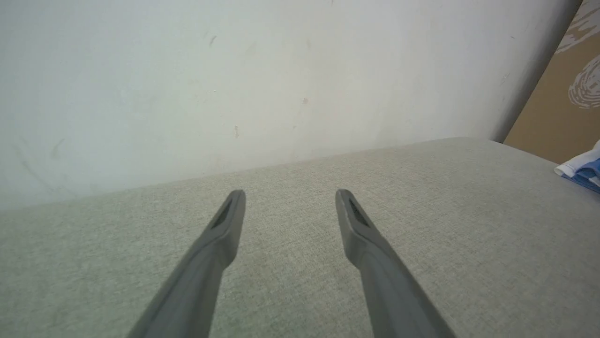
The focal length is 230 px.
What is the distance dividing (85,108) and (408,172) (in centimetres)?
40.2

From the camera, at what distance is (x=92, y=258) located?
0.474 ft

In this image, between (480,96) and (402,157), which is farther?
(480,96)

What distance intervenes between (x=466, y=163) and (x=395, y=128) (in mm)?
250

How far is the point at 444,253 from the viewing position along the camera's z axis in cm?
16.6

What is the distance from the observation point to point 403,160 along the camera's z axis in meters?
0.334

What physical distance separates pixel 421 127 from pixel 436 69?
155 millimetres

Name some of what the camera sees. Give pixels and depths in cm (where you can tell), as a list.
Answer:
- garment (583,169)
- pale wall (234,71): 33.0 cm

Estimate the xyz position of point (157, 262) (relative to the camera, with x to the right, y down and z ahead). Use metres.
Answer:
(-0.088, 0.062, 0.144)

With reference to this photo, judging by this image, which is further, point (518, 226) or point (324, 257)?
point (518, 226)

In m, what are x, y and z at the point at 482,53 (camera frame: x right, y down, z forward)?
(0.503, -0.298, 0.603)

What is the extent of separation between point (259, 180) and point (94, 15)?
24.8 cm

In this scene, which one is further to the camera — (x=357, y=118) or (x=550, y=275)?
(x=357, y=118)

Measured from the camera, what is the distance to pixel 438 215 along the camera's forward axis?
211 millimetres

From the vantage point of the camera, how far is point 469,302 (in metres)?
0.132

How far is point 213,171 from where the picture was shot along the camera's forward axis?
0.390m

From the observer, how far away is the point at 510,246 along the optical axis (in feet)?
0.585

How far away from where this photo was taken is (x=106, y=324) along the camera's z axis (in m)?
0.108
